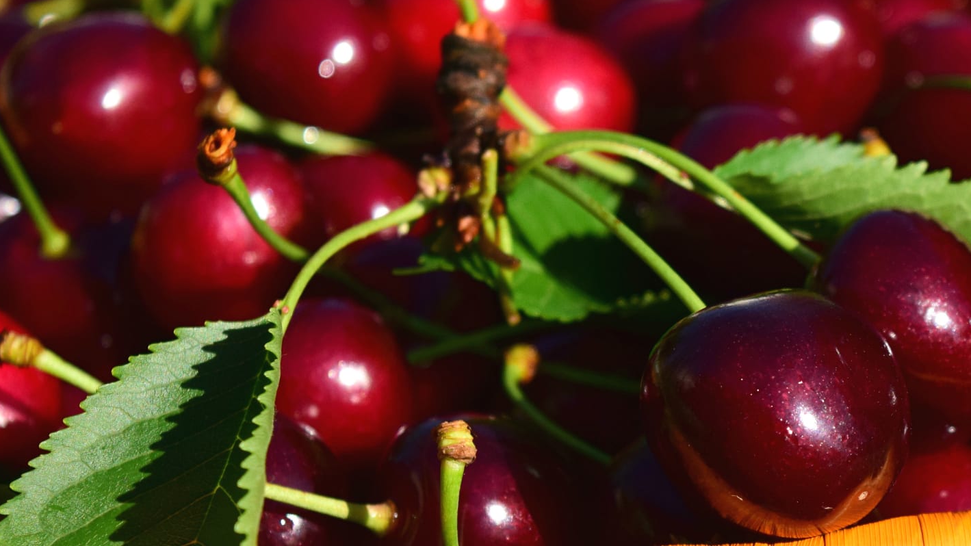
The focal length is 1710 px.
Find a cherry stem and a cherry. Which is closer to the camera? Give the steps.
Cherry stem: at (662, 162), depth: about 15.2 cm
Cherry: at (777, 412), depth: about 12.9 cm
Compare the depths: 12.9 < 15.2
Closer to the camera: cherry
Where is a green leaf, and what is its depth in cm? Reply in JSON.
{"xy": [886, 185], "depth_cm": 15.0}
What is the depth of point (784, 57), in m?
0.18
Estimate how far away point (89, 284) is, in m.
0.17
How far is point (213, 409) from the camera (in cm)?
13.1
